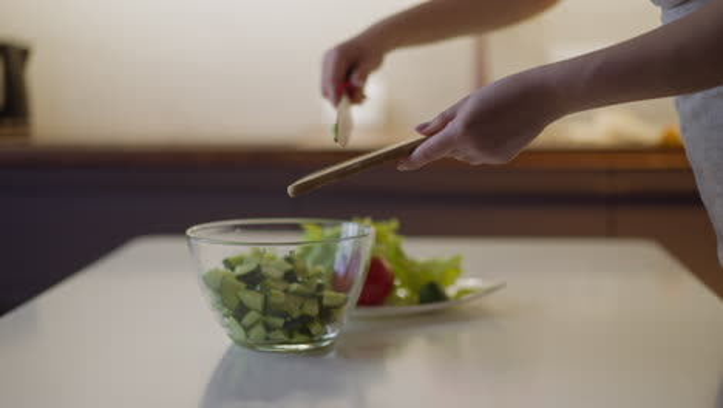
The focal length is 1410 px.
What is the true 3D distance from the glass bowl at pixel 281,277 to the glass bowl rim at pixel 272,221?
0.25m
Depth estimate for the glass bowl, please.
1.51m
How far from the camera would you say the glass bowl rim is?
1.75m
Camera distance of pixel 643,53?
1.34m
How far is pixel 288,227 from where the picture was taken?
1.77m
the depth at pixel 380,45?
1.86m
depth from camera for pixel 424,306
1.73m
